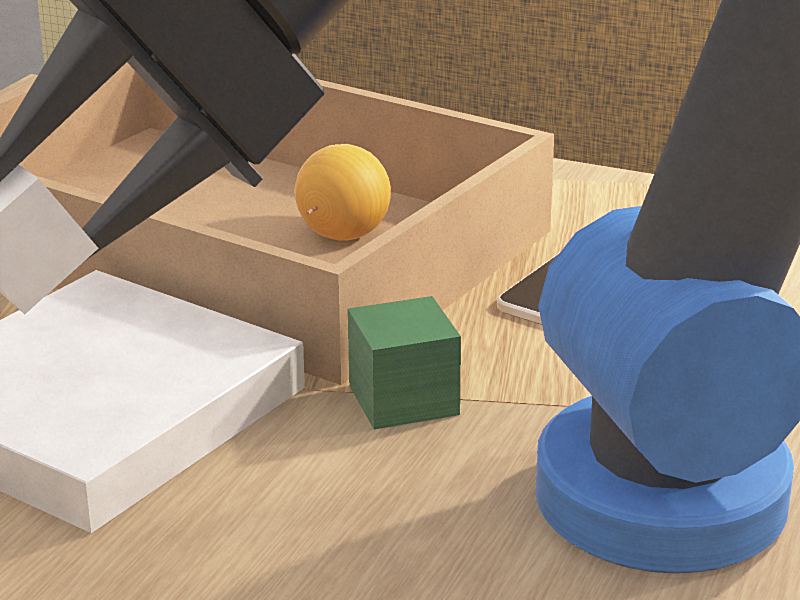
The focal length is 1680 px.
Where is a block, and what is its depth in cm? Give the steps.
Location: (404, 362)
Edge pixels: (396, 301), (414, 422)
Span in pixels = sqrt((414 - 396)^2 + (422 - 301)^2) = 122 px
Actual span ≈ 7.4 cm
Depth = focal length * actual span / span in pixels = 1680 * 7.4 / 122 = 101.9 cm
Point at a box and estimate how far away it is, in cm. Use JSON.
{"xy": [126, 393], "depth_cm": 94.8}
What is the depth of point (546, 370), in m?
1.033
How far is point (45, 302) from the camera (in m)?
1.046
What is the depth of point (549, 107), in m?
1.594
